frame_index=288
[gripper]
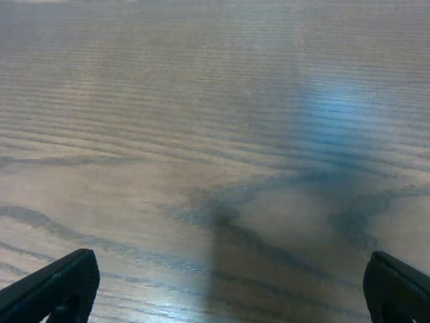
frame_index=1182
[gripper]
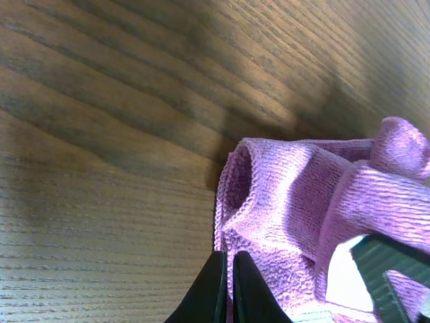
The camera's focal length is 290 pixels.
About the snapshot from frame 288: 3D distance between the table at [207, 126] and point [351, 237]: 13.5 centimeters
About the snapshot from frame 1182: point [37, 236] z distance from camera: 12.2 centimeters
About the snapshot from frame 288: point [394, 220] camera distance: 18.8 centimeters
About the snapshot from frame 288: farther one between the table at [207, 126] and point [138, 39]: point [138, 39]
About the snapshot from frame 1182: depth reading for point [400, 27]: 24.5 centimeters
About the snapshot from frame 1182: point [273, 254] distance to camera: 16.2 centimeters
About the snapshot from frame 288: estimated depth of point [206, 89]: 25.5 centimeters
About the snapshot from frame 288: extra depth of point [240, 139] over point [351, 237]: 4.1 centimeters
